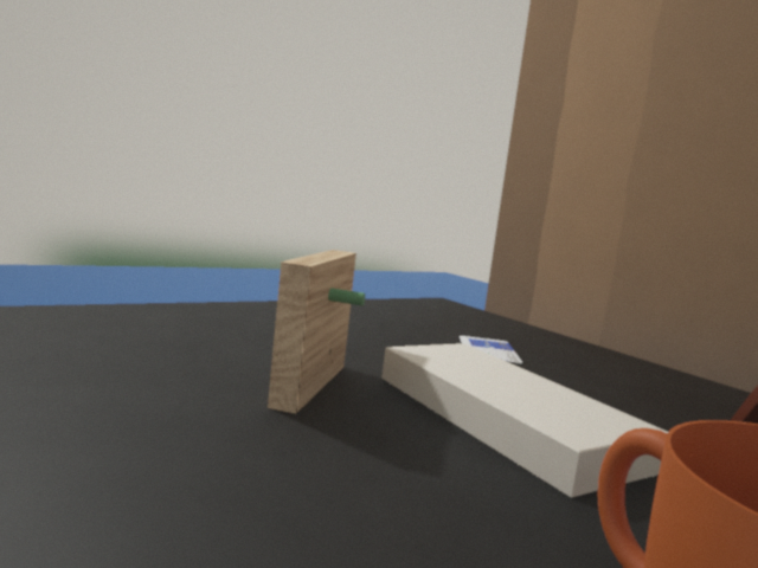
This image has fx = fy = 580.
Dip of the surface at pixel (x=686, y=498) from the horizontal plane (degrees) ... 90
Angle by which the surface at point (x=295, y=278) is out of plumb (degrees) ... 0
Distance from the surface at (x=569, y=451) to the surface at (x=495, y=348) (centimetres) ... 30.4
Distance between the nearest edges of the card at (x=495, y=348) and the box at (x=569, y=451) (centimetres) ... 5.7
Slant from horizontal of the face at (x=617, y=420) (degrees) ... 0
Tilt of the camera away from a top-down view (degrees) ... 81
